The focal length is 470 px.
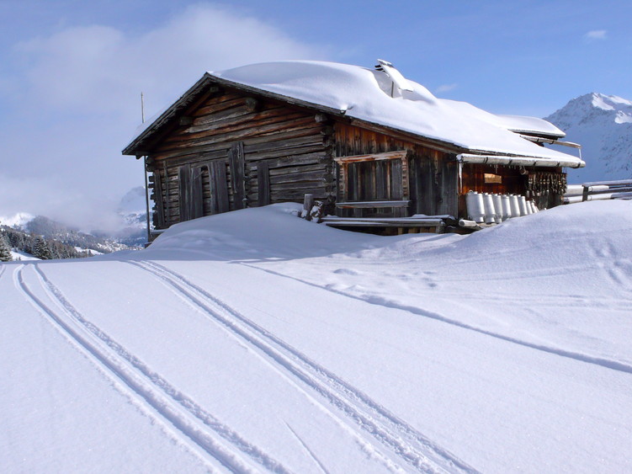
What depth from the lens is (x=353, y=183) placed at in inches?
512

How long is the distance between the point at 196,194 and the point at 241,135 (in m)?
2.91

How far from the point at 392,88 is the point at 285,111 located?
382 centimetres

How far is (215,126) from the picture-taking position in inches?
624

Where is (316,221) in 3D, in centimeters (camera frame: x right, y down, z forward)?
(3, -41, 1275)

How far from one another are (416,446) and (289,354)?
1589mm

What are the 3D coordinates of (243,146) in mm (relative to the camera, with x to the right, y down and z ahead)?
(-2323, -2929, 15291)

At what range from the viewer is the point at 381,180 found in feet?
40.9

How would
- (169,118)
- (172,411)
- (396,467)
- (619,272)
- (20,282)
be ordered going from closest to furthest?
(396,467)
(172,411)
(619,272)
(20,282)
(169,118)

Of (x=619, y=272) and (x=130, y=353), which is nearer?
(x=130, y=353)

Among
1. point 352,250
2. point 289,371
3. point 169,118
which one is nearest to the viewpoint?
point 289,371

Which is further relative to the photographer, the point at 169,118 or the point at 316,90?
the point at 169,118

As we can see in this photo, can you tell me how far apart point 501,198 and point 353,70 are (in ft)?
20.9

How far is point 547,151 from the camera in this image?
14.9m

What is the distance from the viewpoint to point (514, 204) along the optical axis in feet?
40.7

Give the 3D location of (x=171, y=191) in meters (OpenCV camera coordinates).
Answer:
(-5.37, -1.69, 17.76)

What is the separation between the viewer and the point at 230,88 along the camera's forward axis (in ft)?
49.7

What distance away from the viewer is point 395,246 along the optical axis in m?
9.94

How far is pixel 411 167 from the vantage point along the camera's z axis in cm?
1191

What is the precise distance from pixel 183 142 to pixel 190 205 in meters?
2.25

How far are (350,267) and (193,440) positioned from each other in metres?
6.14

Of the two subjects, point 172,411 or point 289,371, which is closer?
point 172,411

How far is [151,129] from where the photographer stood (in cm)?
1622
